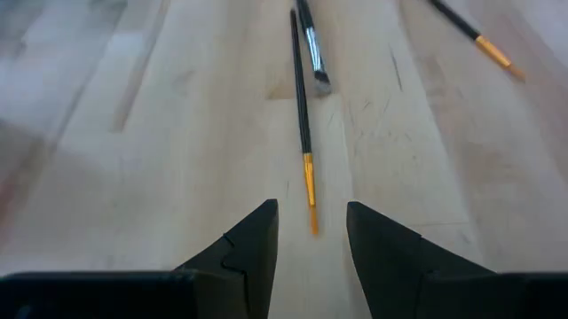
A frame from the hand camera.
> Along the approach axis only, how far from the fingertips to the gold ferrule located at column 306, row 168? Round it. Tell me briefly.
Close to 3 centimetres.
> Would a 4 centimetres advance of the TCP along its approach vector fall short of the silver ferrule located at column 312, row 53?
Yes
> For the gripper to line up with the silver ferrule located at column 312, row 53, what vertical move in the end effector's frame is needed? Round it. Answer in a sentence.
Moving 6 centimetres up aligns it.
